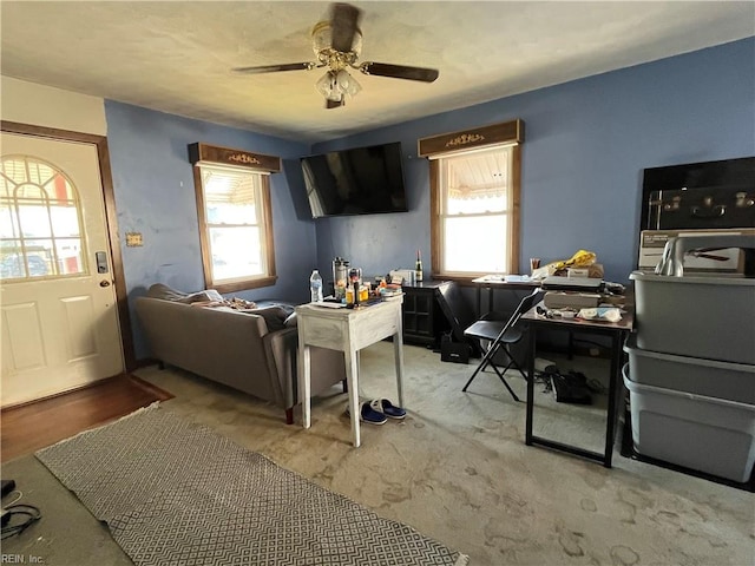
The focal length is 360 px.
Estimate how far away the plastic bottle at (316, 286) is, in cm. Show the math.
Edge pixels: (315, 268), (317, 303)
Actual size ~ 23.9 cm
Size in pixels = sqrt((317 - 315)**2 + (303 - 268)**2) = 35 px
Depth = focal length * actual size / size in pixels = 360 * 23.9 / 35 = 245.8 cm
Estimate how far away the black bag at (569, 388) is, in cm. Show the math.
Edge pixels: (553, 390), (591, 390)
Actual size ~ 28.1 cm
Size in pixels = 591 - 553 = 38 px
Depth = focal length * actual size / size in pixels = 360 * 28.1 / 38 = 266.2 cm
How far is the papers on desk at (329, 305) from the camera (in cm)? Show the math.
Edge pixels: (307, 303), (346, 308)
Actual size ~ 23.3 cm
Size in pixels = sqrt((346 - 307)**2 + (308 - 303)**2) = 39 px
Depth = focal length * actual size / size in pixels = 360 * 23.3 / 39 = 215.1 cm
